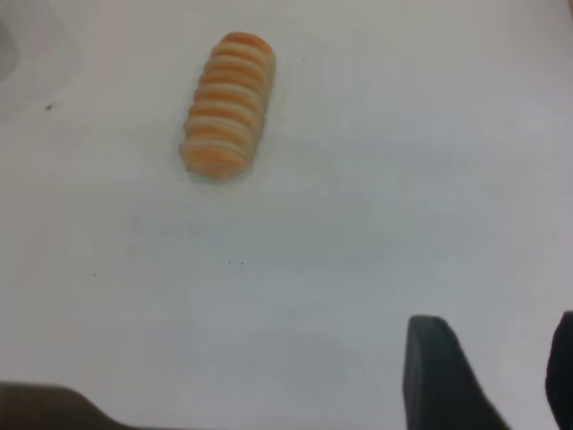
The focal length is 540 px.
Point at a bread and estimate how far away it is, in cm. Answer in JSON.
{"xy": [226, 123], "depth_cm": 44.7}
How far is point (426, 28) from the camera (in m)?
0.55
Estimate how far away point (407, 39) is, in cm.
54.7
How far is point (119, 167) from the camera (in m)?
0.48
